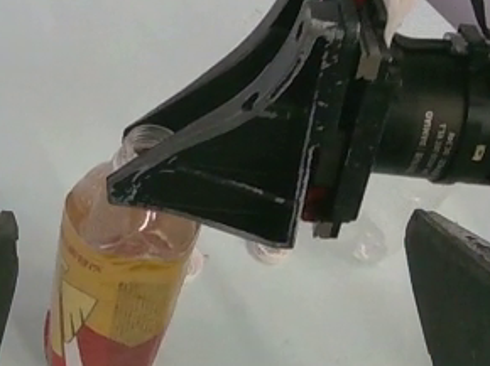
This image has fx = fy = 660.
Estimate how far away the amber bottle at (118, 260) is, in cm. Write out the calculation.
Real size: about 6.5 cm
Edges: (58, 251), (191, 271)
Size in the image = sqrt((191 - 58)^2 + (271 - 251)^2) = 134 px
Depth = focal length * real size / size in the image = 660 * 6.5 / 134 = 32.0 cm
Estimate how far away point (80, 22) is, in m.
0.634
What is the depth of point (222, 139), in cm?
25.2
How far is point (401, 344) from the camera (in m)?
0.500
